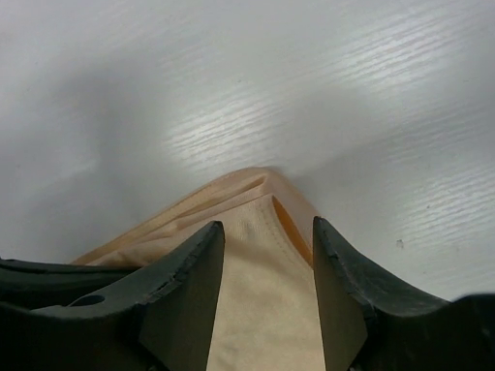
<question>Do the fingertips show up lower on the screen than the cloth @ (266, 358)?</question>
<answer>Nope</answer>
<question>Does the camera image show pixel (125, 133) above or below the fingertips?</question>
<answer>Above</answer>
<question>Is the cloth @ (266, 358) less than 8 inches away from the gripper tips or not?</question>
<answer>Yep</answer>
